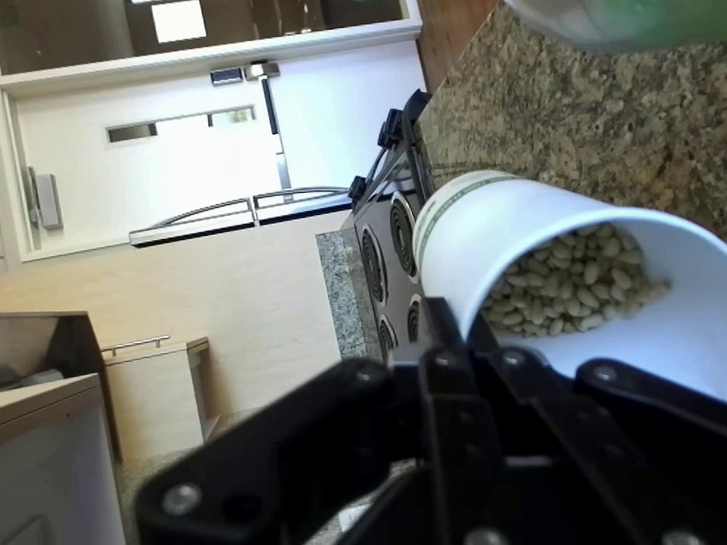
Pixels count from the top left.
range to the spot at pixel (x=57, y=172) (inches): 102.5
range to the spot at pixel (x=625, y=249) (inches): 8.0
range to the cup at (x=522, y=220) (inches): 6.2
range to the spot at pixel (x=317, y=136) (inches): 106.3
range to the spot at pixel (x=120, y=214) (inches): 102.4
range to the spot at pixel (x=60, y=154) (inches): 103.0
